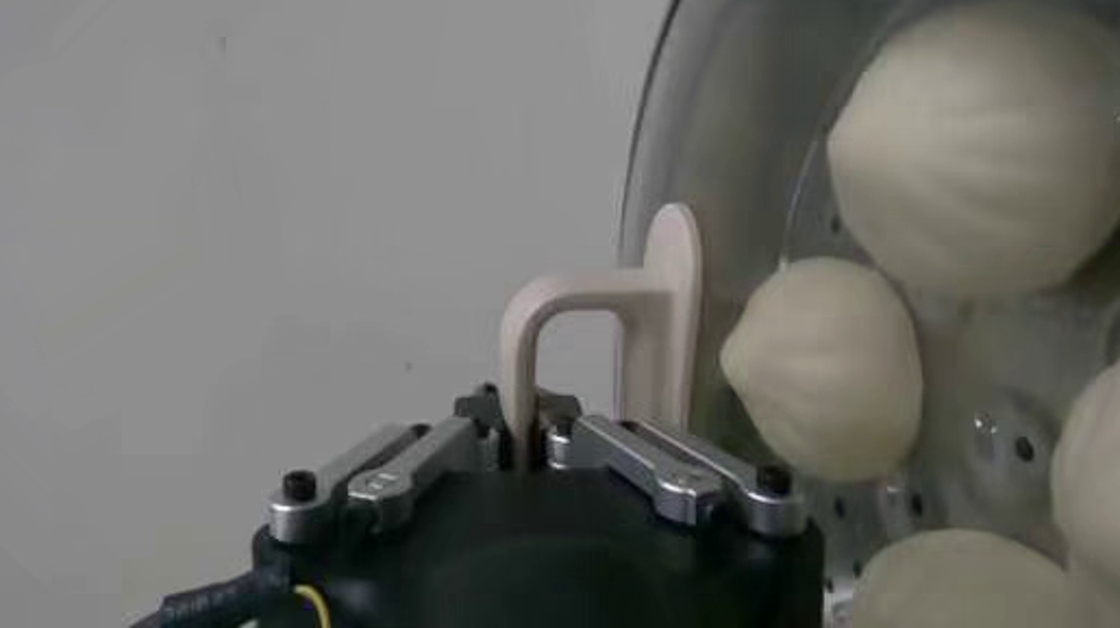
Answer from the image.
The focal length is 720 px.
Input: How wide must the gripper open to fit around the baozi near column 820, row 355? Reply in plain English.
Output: I'd say 5.9cm.
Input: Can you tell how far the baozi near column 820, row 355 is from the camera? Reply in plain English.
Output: Depth: 22.9cm.
